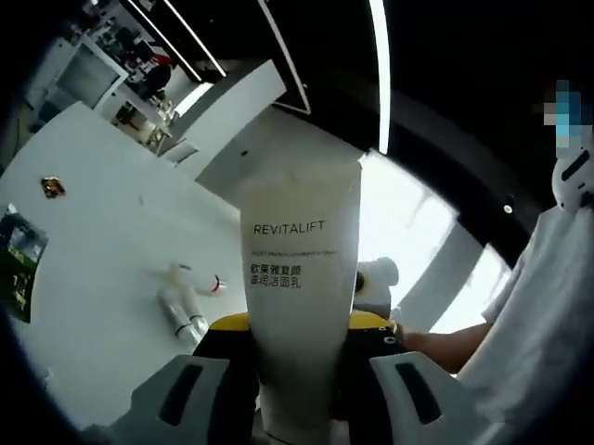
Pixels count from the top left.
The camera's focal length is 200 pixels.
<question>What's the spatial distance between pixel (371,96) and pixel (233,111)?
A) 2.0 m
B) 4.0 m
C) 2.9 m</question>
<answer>A)</answer>
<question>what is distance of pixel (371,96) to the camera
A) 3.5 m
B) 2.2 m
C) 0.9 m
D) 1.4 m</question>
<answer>B)</answer>
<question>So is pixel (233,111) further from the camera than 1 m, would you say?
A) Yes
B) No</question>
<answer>A)</answer>
